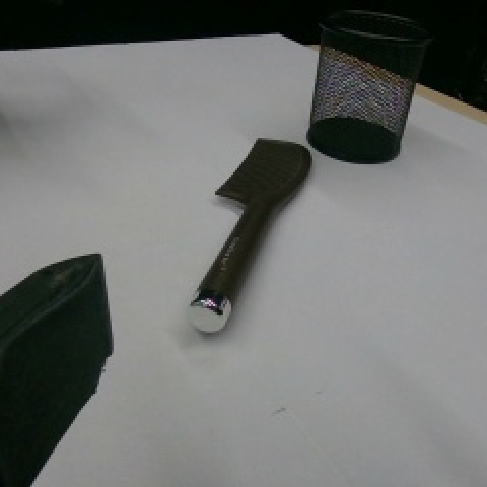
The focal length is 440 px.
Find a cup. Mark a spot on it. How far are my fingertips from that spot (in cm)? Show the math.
Where the fingertips would meet: pixel (320, 268), depth ≈ 11.2 cm
Cup: pixel (374, 43), depth ≈ 30.5 cm
Forward = object depth - fingertip depth = 30.5 - 11.2 = 19.3 cm
Right of the fingertips ≈ 5.3 cm
Down from the fingertips ≈ -14.5 cm
Distance = √(forward² + right² + down²) = √(19.3² + 5.3² + (-14.5)²) = 24.7 cm
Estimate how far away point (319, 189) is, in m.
0.326
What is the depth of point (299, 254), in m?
0.263
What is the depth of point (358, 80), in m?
0.325
